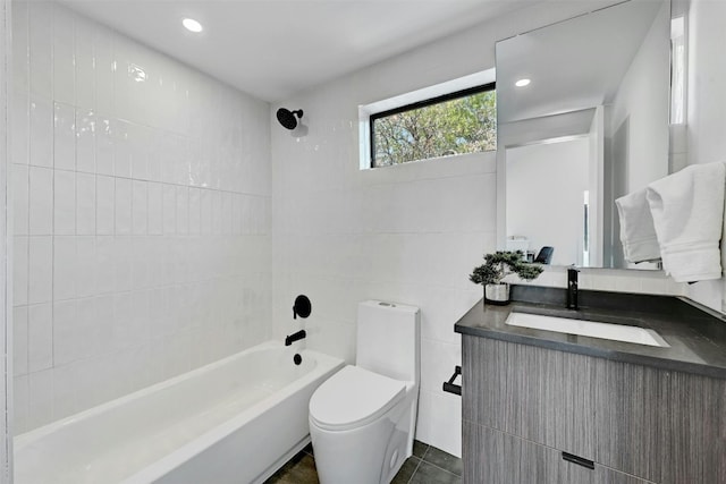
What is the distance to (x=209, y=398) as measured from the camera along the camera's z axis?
2119mm

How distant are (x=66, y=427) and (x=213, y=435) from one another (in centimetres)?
77

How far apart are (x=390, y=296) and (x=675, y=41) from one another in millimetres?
1796

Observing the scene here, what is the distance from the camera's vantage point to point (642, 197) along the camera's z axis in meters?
1.17

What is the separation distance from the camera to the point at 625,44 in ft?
4.56

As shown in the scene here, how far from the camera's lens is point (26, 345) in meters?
1.45

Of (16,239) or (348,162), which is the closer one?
(16,239)

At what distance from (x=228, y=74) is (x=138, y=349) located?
189 centimetres

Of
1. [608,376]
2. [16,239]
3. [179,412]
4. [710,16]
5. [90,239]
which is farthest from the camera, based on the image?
[179,412]

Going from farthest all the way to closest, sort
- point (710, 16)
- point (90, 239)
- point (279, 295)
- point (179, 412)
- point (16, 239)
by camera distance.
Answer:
1. point (279, 295)
2. point (179, 412)
3. point (90, 239)
4. point (16, 239)
5. point (710, 16)

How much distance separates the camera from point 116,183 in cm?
175

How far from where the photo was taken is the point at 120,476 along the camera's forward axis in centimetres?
153

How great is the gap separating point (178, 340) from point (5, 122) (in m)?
1.78

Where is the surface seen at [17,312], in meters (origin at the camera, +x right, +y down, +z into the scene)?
(-1.57, 0.32, 1.42)

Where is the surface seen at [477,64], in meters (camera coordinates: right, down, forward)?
(0.64, -1.00, 1.75)

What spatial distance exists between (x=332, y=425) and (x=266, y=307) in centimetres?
145

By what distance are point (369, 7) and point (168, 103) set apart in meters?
1.36

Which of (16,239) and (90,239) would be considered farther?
(90,239)

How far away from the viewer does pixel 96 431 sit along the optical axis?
1621mm

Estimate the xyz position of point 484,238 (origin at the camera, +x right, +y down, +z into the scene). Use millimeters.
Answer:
(676, -19, 1732)

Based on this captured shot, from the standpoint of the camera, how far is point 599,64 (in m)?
1.43

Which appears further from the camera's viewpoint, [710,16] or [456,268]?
[456,268]

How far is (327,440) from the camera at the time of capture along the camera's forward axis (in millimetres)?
1397
